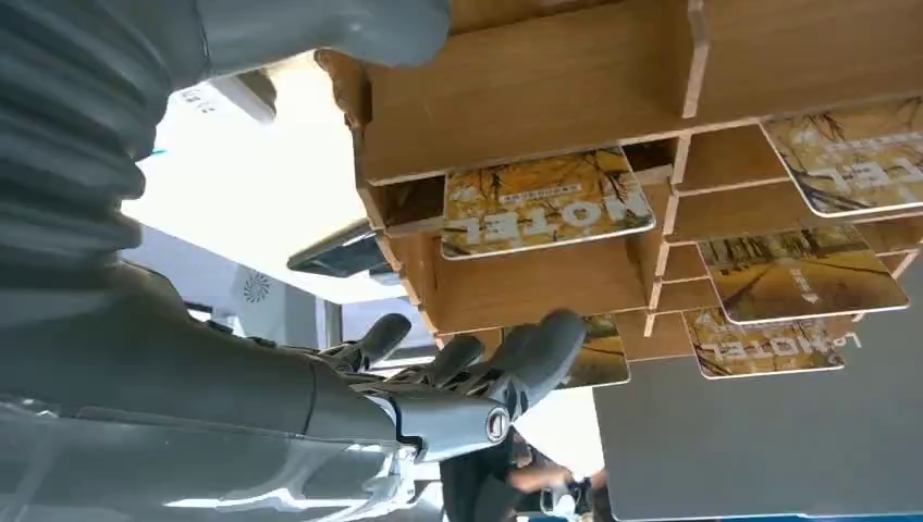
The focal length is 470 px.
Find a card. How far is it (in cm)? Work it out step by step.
Pixel: (562, 200)
Endpoints: (444, 218), (640, 188)
Span in the image = √((640 - 444)² + (218 - 188)²) = 198 px
Real span ≈ 5.4 cm
Distance from the camera = focal length · real span / span in the image = 470 · 5.4 / 198 = 12.8 cm
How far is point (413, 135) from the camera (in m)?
0.153
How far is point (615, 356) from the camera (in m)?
0.208
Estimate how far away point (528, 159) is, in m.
0.145
